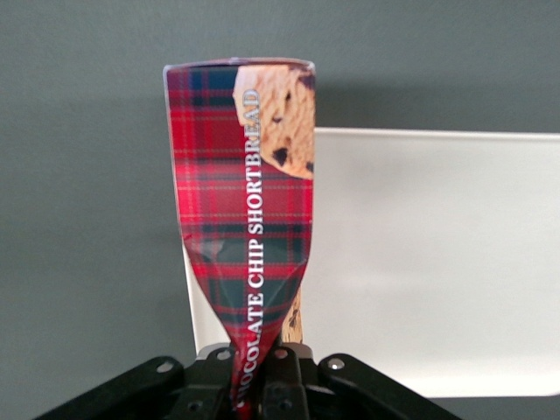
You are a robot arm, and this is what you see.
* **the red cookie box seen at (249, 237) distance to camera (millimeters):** 104
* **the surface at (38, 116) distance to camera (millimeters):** 234
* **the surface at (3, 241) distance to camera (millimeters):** 269
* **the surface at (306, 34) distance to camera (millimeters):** 218
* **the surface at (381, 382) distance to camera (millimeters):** 98
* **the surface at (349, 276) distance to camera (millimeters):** 288
